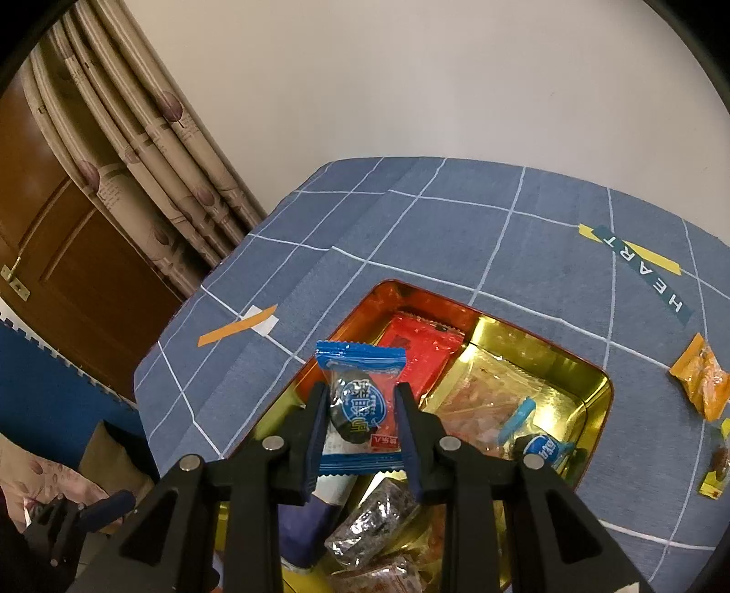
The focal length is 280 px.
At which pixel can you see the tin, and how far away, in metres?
[593,397], 0.122 metres

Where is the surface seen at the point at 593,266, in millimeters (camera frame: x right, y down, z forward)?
(215, -46, 189)

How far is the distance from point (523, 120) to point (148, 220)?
1004mm

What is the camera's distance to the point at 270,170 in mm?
705

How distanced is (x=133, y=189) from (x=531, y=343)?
103.8cm

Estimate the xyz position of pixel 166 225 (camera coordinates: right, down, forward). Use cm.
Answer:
(-65.6, -30.8, 74.9)

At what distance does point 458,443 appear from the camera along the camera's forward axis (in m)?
0.077

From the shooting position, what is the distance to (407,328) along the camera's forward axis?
0.214 meters

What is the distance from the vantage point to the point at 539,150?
0.266 metres

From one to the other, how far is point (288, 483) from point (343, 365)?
6.8 cm

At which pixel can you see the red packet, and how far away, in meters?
(420,351), 0.198 meters

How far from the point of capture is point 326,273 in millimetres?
305

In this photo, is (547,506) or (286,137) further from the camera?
(286,137)

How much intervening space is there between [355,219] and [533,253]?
22.8cm

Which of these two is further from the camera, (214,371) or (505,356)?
(214,371)

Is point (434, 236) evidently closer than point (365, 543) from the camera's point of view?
No

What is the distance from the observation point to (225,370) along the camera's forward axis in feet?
0.941

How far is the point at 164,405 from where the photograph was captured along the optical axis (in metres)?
0.294

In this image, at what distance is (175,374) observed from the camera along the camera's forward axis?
32.0 cm
